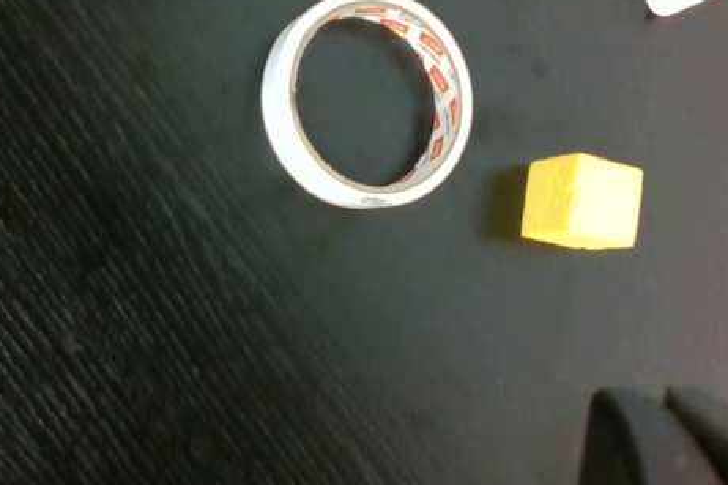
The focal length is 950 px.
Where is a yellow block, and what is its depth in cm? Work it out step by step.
Location: (582, 203)
Edge pixels: (575, 250), (588, 154)
Apparent size = √((588 - 575)² + (250 - 154)²) = 97 px
True size ≈ 4.8 cm
Distance = focal length × true size / apparent size = 950 × 4.8 / 97 = 47.0 cm
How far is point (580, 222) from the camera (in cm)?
44.7
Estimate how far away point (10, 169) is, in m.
0.387
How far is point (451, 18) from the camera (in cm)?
47.6
